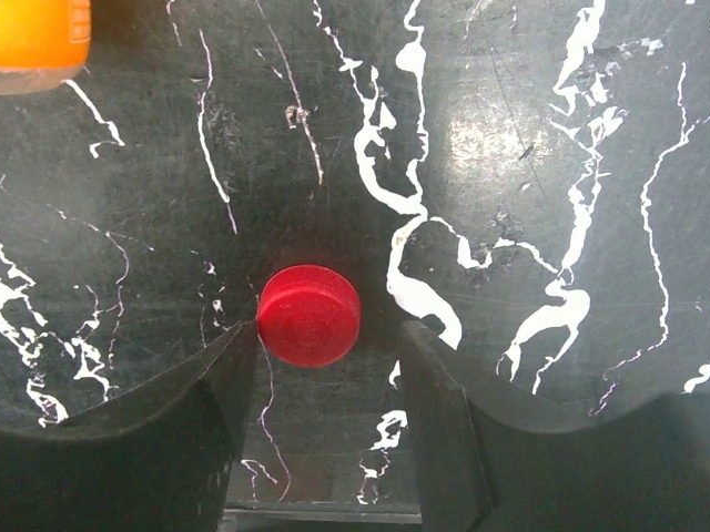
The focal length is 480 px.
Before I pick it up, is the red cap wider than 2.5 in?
nope
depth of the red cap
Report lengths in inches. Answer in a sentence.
I'd say 5.6 in.
